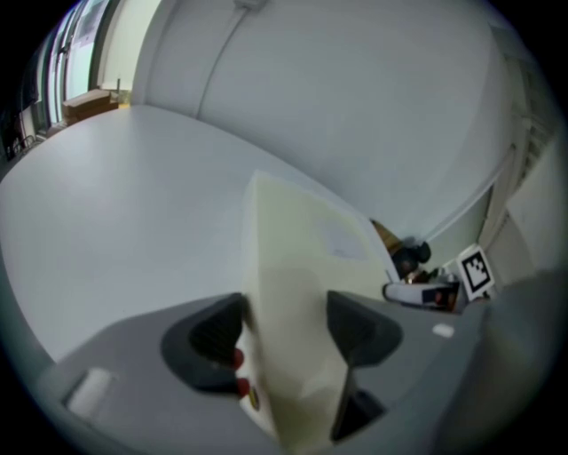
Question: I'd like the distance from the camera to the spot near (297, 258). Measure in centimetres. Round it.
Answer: 10cm

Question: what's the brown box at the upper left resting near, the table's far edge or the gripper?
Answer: the table's far edge

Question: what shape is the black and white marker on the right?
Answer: square

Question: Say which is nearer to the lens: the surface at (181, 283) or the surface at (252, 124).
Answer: The surface at (181, 283)

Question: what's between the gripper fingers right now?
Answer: a pale cream-coloured box-like object

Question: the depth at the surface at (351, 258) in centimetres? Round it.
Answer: 13cm

